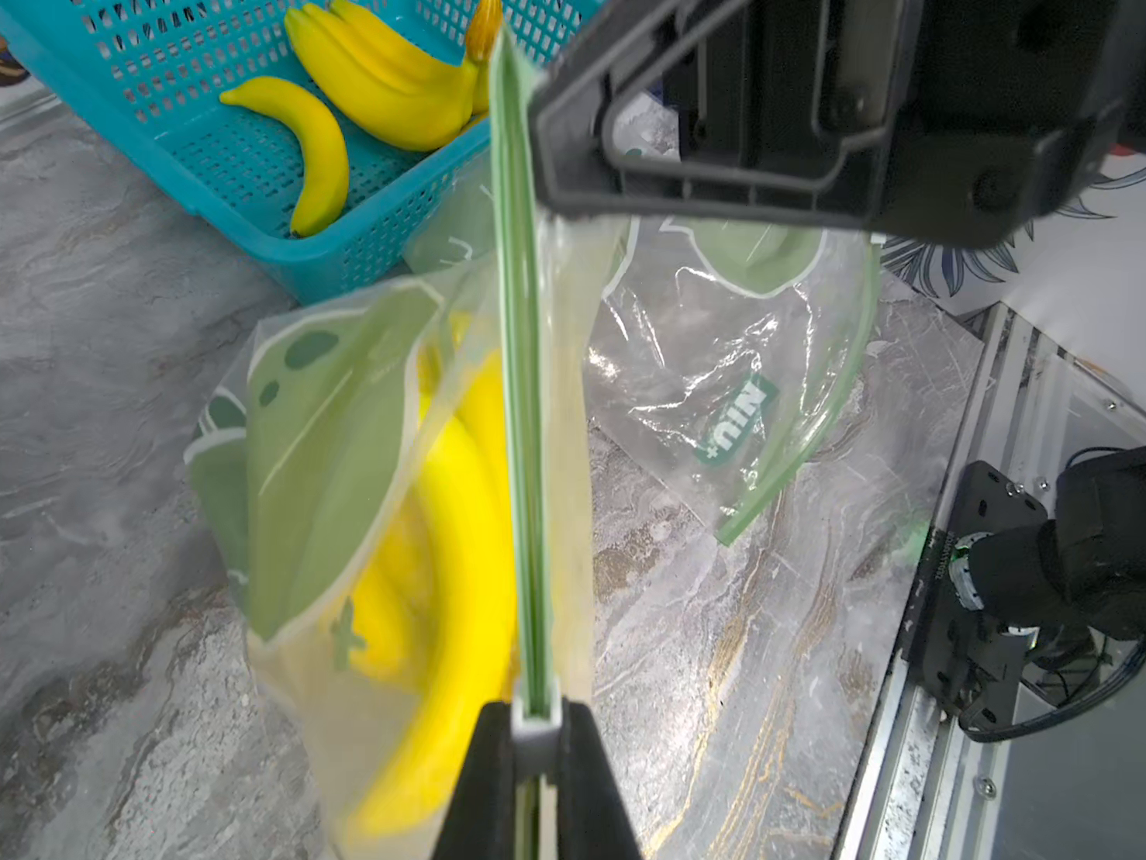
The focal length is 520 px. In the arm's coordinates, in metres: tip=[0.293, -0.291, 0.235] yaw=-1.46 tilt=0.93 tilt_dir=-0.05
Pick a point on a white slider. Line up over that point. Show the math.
White slider: at (535, 733)
Going straight down, the gripper lands at: (541, 734)
Gap right in the image ~ -0.004 m
Gap up in the image ~ 0.001 m
Image right, in the arm's axes = (cos(yaw), sin(yaw)) = (cos(-1.46), sin(-1.46)) = (0.111, -0.994)
Image up, in the arm's axes = (-sin(yaw), cos(yaw)) = (0.994, 0.111)
Move = gap right * image right + gap up * image up = -0.004 * (0.111, -0.994) + 0.001 * (0.994, 0.111) = (0.001, 0.004) m
Goal = tip + move = (0.293, -0.291) + (0.001, 0.004) = (0.294, -0.287) m
Distance to move = sqrt(0.001**2 + 0.004**2) = 0.004 m
Lined up already (within 0.02 m)? 0.004 < 0.02, so yes
